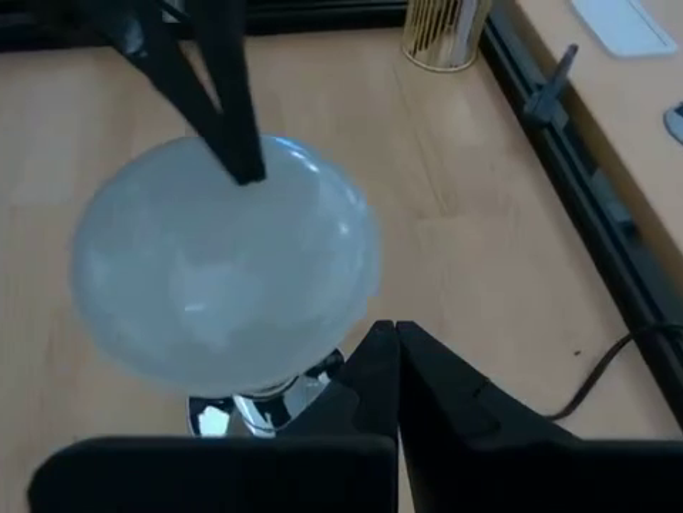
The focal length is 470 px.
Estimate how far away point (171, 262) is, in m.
0.122
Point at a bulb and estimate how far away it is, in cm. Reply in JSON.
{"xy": [225, 271], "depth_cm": 12.2}
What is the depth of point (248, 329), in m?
0.121
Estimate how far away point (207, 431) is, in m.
0.267
